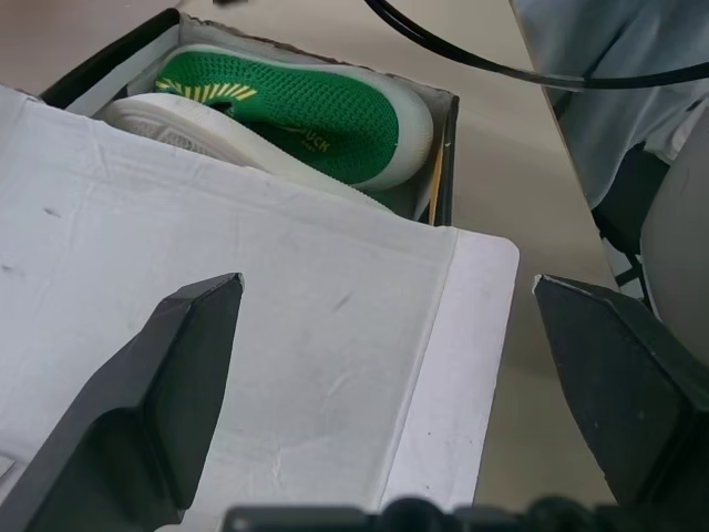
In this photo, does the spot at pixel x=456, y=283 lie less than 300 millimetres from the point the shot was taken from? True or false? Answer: True.
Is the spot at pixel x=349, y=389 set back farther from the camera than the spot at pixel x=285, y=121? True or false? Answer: False.
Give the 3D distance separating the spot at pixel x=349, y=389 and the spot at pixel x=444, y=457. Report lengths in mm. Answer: 31
